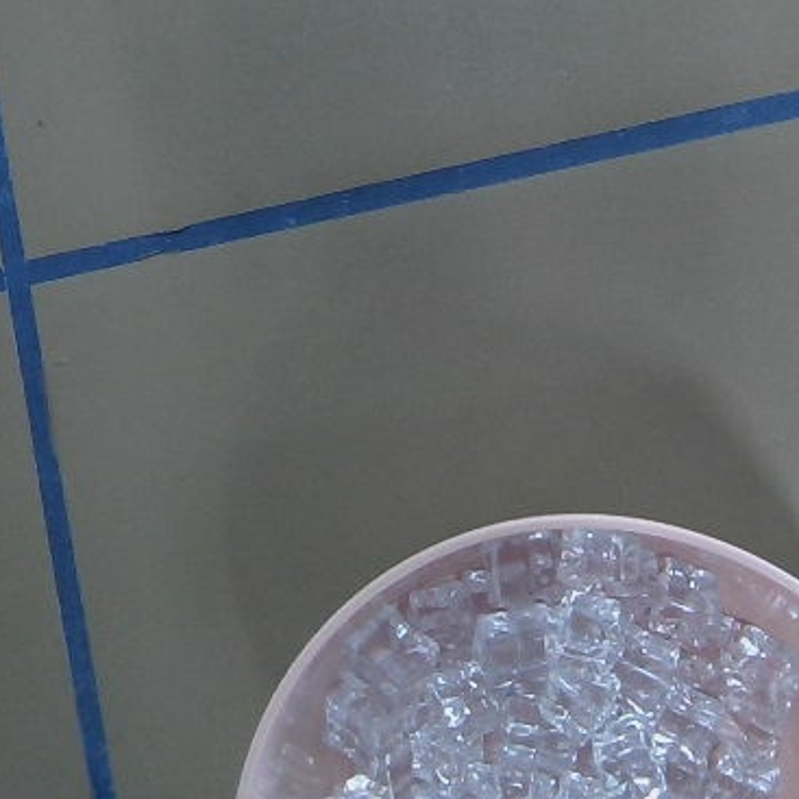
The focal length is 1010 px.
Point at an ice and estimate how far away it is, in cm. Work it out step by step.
Position in the image: (562, 691)
Opposite edges: (345, 664), (797, 664)
Apparent span = 797 - 345 = 452 px
Actual span ~ 14.4 cm
Distance = focal length * actual span / apparent span = 1010 * 14.4 / 452 = 32.2 cm
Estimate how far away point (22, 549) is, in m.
0.397
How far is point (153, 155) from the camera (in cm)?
39.6
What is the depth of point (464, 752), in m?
0.322
